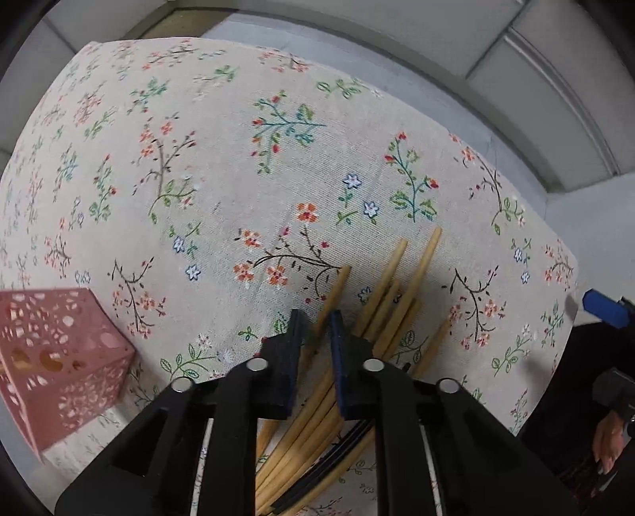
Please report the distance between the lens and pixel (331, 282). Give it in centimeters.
12.3 cm.
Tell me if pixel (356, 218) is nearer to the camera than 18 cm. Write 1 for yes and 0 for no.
1
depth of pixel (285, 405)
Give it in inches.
2.5 in.
